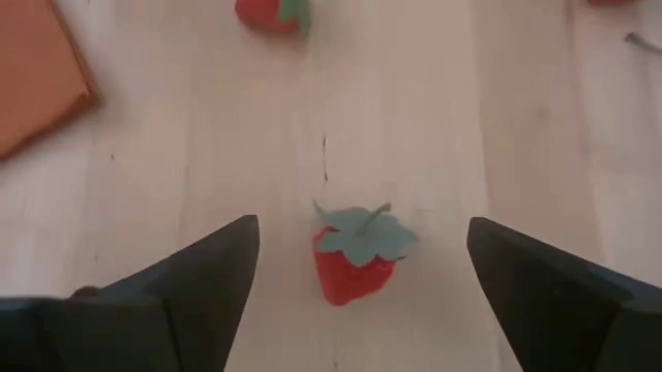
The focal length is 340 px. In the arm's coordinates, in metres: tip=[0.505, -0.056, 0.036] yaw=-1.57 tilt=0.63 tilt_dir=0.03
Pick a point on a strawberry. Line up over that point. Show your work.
Strawberry: at (359, 243)
Spot straight below the gripper: (358, 250)
Gap right in the image ~ 0.001 m
Gap up in the image ~ 0.003 m
Image right, in the arm's axes = (cos(yaw), sin(yaw)) = (cos(-1.57), sin(-1.57)) = (0.001, -1.000)
Image up, in the arm's axes = (-sin(yaw), cos(yaw)) = (1.000, 0.001)
Move = gap right * image right + gap up * image up = 0.001 * (0.001, -1.000) + 0.003 * (1.000, 0.001) = (0.003, -0.001) m
Goal = tip + move = (0.505, -0.056) + (0.003, -0.001) = (0.508, -0.057) m
Length of the move = sqrt(0.003**2 + (-0.001)**2) = 0.003 m
Lined up already (within 0.02 m)? 0.003 < 0.02, so yes
